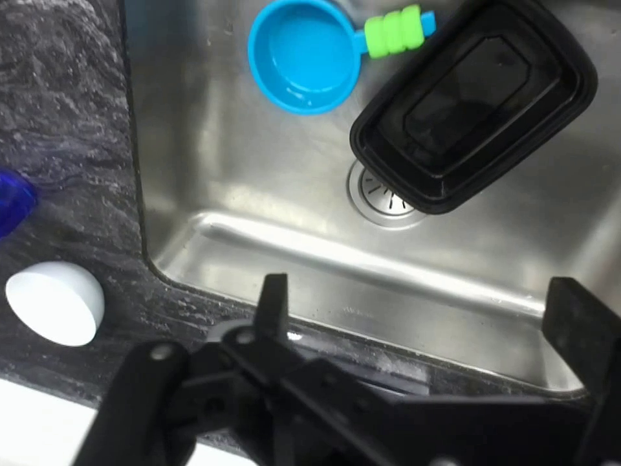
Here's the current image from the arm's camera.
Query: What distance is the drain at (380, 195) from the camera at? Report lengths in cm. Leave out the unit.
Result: 60.9
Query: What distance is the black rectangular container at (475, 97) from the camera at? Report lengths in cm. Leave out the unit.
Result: 49.2
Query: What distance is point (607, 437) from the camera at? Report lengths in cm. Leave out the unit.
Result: 7.3
